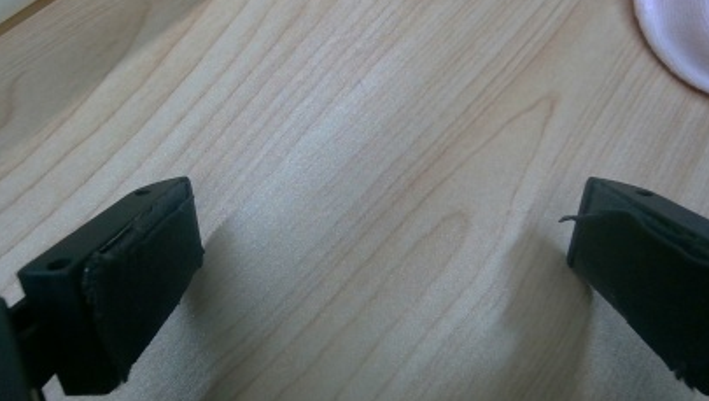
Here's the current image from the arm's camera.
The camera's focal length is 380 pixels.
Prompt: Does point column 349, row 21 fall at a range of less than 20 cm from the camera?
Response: Yes

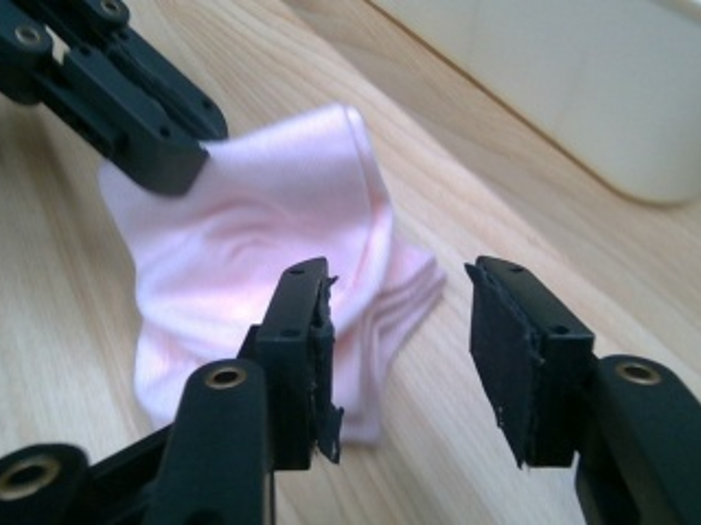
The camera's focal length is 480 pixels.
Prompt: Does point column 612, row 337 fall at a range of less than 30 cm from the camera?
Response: Yes

